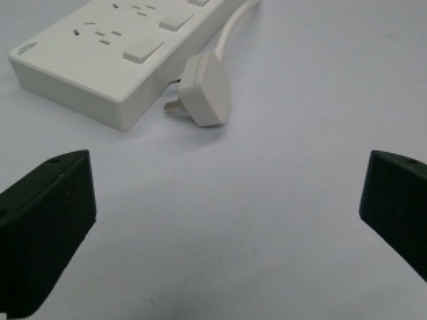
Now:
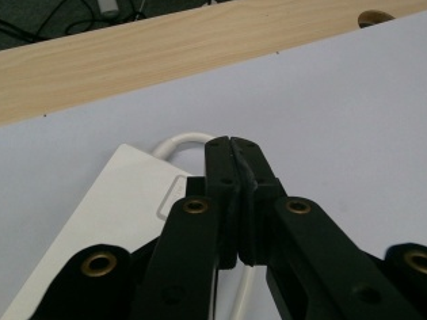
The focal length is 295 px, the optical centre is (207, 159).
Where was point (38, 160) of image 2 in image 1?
out of view
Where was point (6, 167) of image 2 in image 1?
out of view
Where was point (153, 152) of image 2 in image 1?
out of view
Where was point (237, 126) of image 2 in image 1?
out of view
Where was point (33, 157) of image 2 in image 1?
out of view
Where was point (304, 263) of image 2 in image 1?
on the gripper
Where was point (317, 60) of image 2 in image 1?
out of view
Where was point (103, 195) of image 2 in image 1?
out of view
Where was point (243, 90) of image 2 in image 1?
out of view
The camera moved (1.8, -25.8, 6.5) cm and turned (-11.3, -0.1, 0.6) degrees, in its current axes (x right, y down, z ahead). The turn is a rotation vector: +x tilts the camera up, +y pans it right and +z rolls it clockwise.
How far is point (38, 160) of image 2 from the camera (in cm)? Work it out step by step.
In image 1: out of view, so can't triangulate
Depth by eye ≈ 20.3 cm
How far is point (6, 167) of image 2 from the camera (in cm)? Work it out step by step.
In image 1: out of view, so can't triangulate
Depth by eye ≈ 19.9 cm
